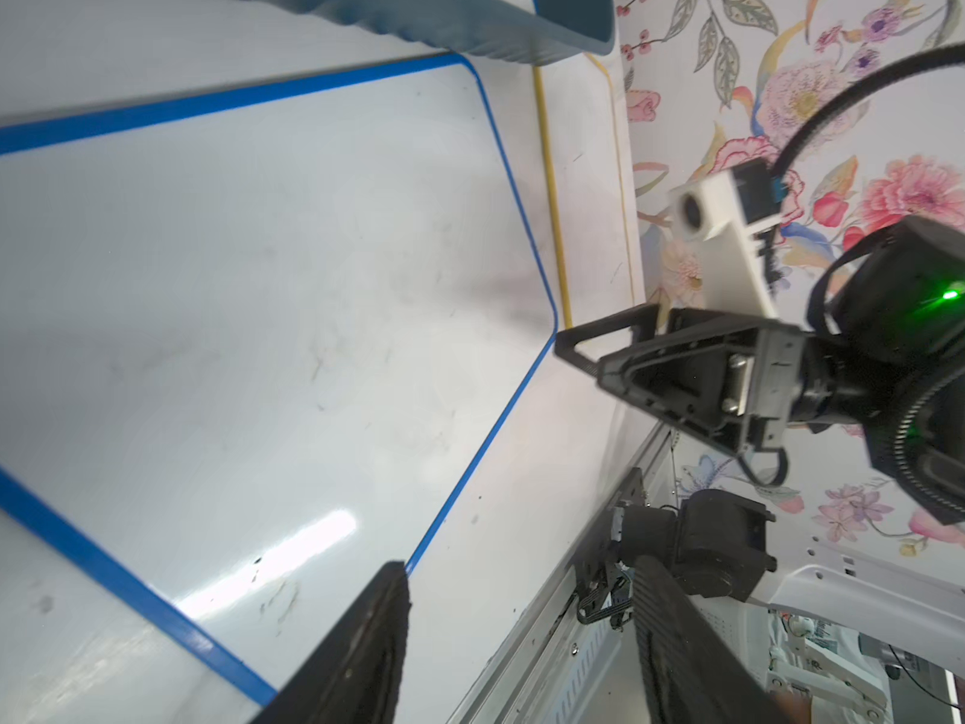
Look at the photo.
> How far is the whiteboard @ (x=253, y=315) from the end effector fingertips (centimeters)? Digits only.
13.9
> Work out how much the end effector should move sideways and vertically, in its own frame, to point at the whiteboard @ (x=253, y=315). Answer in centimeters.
left by 10.6, up by 2.9
